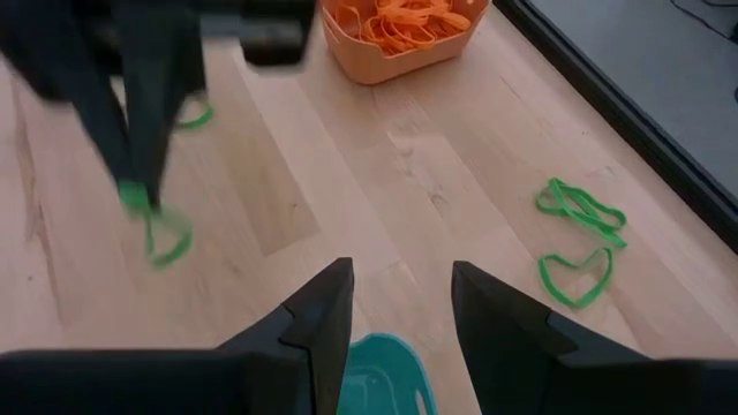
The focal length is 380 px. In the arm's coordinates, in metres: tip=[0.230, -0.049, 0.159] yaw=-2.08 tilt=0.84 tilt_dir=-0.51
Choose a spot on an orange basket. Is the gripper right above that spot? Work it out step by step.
Orange basket: pixel (370, 68)
Spot straight below the gripper: (390, 334)
Error right in the image ~ -0.013 m
Error up in the image ~ 0.237 m
Image right, in the arm's axes = (cos(yaw), sin(yaw)) = (cos(-2.08), sin(-2.08)) = (-0.487, -0.873)
Image up, in the arm's axes = (-sin(yaw), cos(yaw)) = (0.873, -0.487)
Move = error right * image right + error up * image up = -0.013 * (-0.487, -0.873) + 0.237 * (0.873, -0.487) = (0.213, -0.104) m
Goal = tip + move = (0.230, -0.049) + (0.213, -0.104) = (0.443, -0.153) m
Distance to move = sqrt(0.213**2 + (-0.104)**2) = 0.237 m
Lined up (within 0.02 m)? 0.237 >= 0.02, so no
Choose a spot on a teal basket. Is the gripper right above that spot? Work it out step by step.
Teal basket: pixel (385, 387)
Spot straight below the gripper: (390, 334)
Error right in the image ~ -0.001 m
Error up in the image ~ -0.026 m
Image right, in the arm's axes = (cos(yaw), sin(yaw)) = (cos(-2.08), sin(-2.08)) = (-0.487, -0.873)
Image up, in the arm's axes = (-sin(yaw), cos(yaw)) = (0.873, -0.487)
Move = error right * image right + error up * image up = -0.001 * (-0.487, -0.873) + (-0.026) * (0.873, -0.487) = (-0.022, 0.014) m
Goal = tip + move = (0.230, -0.049) + (-0.022, 0.014) = (0.208, -0.035) m
Distance to move = sqrt((-0.022)**2 + 0.014**2) = 0.026 m
Lined up (within 0.02 m)? 0.026 >= 0.02, so no
